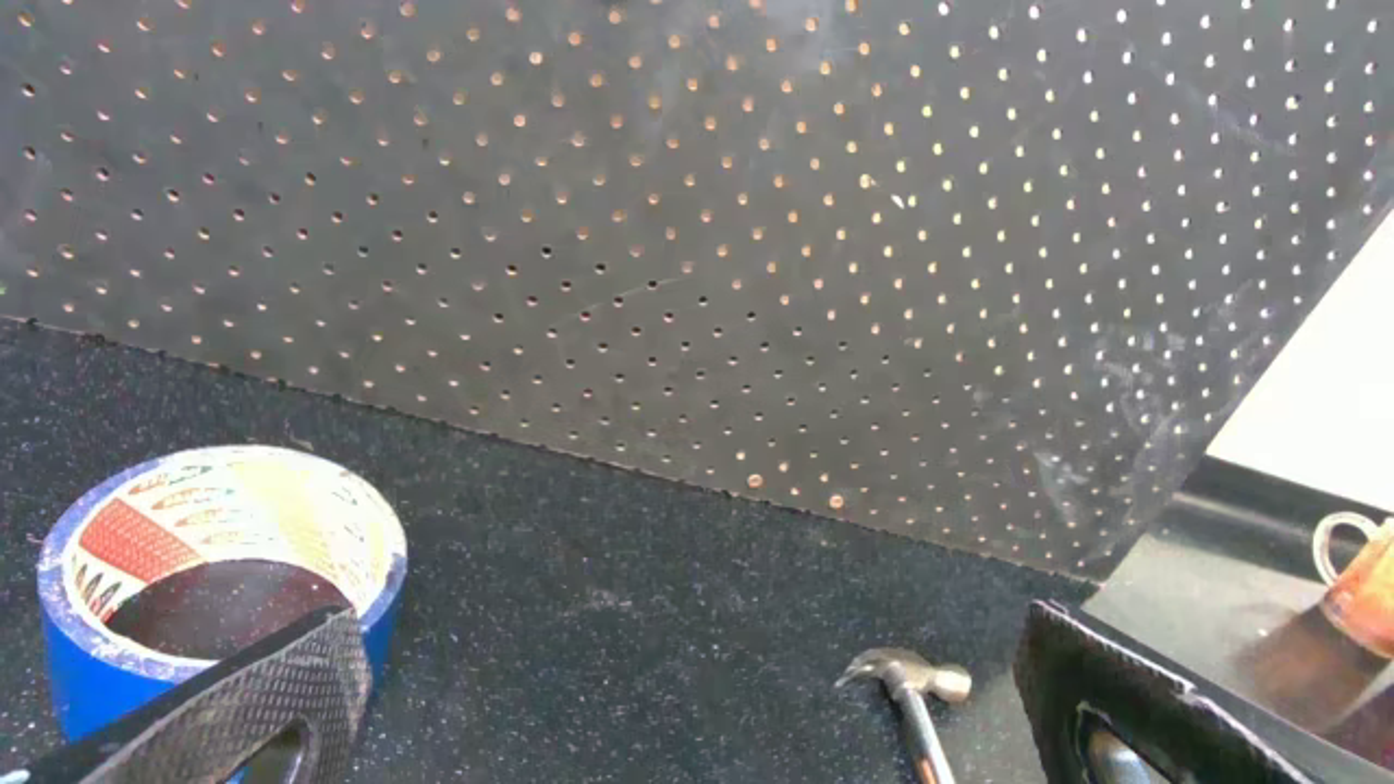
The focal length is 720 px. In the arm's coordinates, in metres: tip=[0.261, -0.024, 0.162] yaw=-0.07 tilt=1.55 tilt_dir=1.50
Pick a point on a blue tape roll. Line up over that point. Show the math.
Blue tape roll: pixel (218, 578)
Where the gripper would land: below the picture
Error right in the picture ≈ -0.121 m
Error up in the picture ≈ 0.109 m
Picture right, in the arm's axes = (cos(yaw), sin(yaw)) = (cos(-0.07), sin(-0.07)) = (0.998, -0.070)
Picture up, in the arm's axes = (-sin(yaw), cos(yaw)) = (0.070, 0.998)
Move = error right * picture right + error up * picture up = -0.121 * (0.998, -0.070) + 0.109 * (0.070, 0.998) = (-0.113, 0.117) m
Target = tip + move = (0.261, -0.024) + (-0.113, 0.117) = (0.148, 0.093) m
Distance to move = sqrt((-0.113)^2 + 0.117^2) = 0.163 m
Already lined up (within 0.02 m)? 0.163 >= 0.02, so no
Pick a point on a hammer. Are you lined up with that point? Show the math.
Hammer: pixel (911, 695)
Where the gripper would land: below the picture
Error right in the picture ≈ 0.149 m
Error up in the picture ≈ 0.131 m
Picture right, in the arm's axes = (cos(yaw), sin(yaw)) = (cos(-0.07), sin(-0.07)) = (0.998, -0.070)
Picture up, in the arm's axes = (-sin(yaw), cos(yaw)) = (0.070, 0.998)
Move = error right * picture right + error up * picture up = 0.149 * (0.998, -0.070) + 0.131 * (0.070, 0.998) = (0.158, 0.120) m
Target = tip + move = (0.261, -0.024) + (0.158, 0.120) = (0.419, 0.096) m
Distance to move = sqrt(0.158^2 + 0.120^2) = 0.198 m
Lined up (within 0.02 m)? 0.198 >= 0.02, so no
